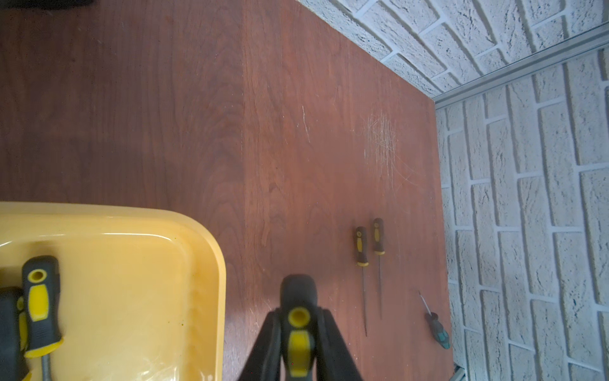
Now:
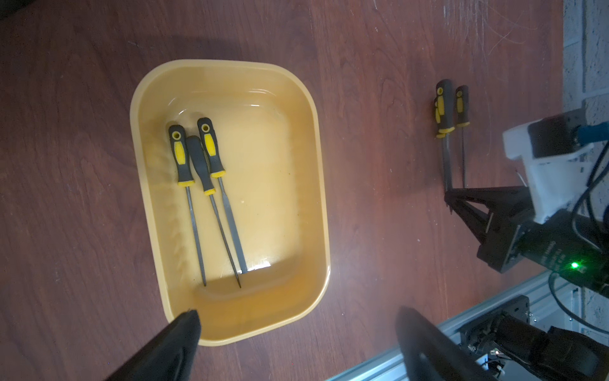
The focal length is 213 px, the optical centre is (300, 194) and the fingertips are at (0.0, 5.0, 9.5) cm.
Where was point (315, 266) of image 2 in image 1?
out of view
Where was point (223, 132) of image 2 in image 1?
[83, 270]
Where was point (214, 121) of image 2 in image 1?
[67, 256]
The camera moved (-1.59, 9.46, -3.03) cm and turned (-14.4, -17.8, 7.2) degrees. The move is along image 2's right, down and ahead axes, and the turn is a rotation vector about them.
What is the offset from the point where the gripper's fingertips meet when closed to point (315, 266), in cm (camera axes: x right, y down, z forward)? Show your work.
In image 1: out of view, so can't triangulate
Estimated depth: about 25.9 cm
Right of the camera: about 1.8 cm
Down from the camera: about 8.2 cm
From the fingertips = (right, down, depth) - fingertips = (1.8, 8.2, 25.9) - (0.0, 5.0, 9.5) = (1.8, 3.2, 16.4) cm
Between the fingers? no
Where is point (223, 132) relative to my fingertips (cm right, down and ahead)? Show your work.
In image 1: (83, 270)
Lens distortion: small, but non-square pixels can throw off triangulation
Estimated depth: about 25.4 cm
Right of the camera: about -9.2 cm
Down from the camera: about -6.9 cm
From the fingertips = (right, down, depth) - fingertips = (-9.2, -6.9, 25.4) - (0.0, 5.0, 9.5) = (-9.2, -11.9, 15.9) cm
Between the fingers? no
